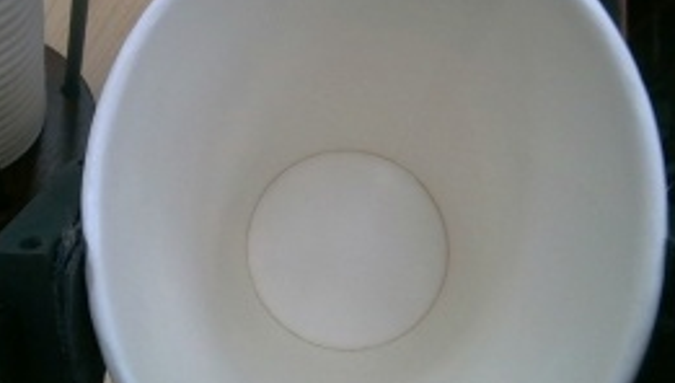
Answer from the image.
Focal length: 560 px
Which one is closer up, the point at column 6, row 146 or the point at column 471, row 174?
the point at column 471, row 174
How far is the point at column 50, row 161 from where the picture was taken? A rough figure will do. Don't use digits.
twenty-two centimetres
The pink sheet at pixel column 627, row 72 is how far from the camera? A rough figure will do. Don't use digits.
not in view
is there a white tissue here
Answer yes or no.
no
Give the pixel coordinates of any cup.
column 347, row 252
